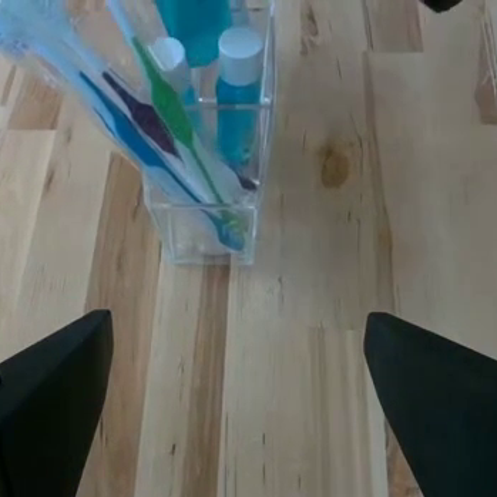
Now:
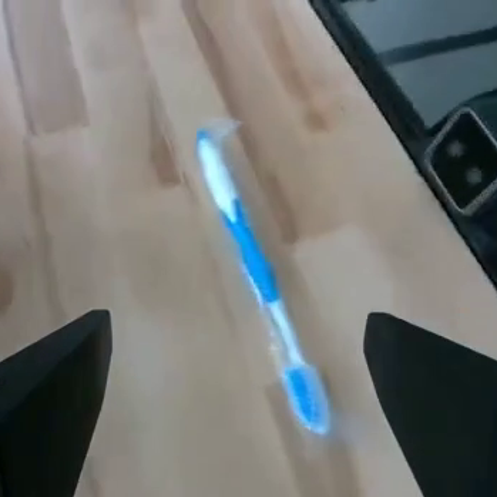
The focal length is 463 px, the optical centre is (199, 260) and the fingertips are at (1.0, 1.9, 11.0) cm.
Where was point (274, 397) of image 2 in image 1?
out of view
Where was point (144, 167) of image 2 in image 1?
[469, 102]
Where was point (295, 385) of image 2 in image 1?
out of view
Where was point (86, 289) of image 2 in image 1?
[404, 187]
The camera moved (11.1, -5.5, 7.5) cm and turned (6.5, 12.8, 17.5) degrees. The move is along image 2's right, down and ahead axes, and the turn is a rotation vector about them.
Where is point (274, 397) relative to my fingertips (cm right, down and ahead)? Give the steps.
In image 1: out of view, so can't triangulate
Estimated depth ~ 22.3 cm
Right of the camera = (x - centre x) * depth / focal length = (274 - 199) * 22.3 / 463 = 3.6 cm
Down from the camera = (y - centre y) * depth / focal length = (397 - 260) * 22.3 / 463 = 6.6 cm
From the fingertips = (right, down, depth) - fingertips = (3.6, 6.6, 22.3) - (1.0, 1.9, 11.0) = (2.6, 4.7, 11.3) cm
Between the fingers? no
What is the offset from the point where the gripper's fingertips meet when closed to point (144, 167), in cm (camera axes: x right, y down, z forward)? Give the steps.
In image 1: (469, 102)
Lens distortion: small
Without the rotation = (469, 102) rotated by (-6.5, -12.8, -17.5) degrees = (295, 119)
Disparity in x = 295 - 144 = 151 px
Pixels from centre = 295 - 199 = 96 px
Depth = (focal length * move right - pixels from centre * move ahead) / disparity = (463 * 11.1 - 96 * 7.5) / 151 = (5139.3 - 720) / 151 = 4419.3 / 151 = 29.3 cm
Right of the camera = (x - centre x) * depth / focal length = (144 - 199) * 29.3 / 463 = -3.5 cm
Down from the camera = (y - centre y) * depth / focal length = (167 - 260) * 29.3 / 463 = -5.9 cm
From the fingertips = (right, down, depth) - fingertips = (-3.5, -5.9, 29.3) - (1.0, 1.9, 11.0) = (-4.5, -7.8, 18.3) cm
Between the fingers? no
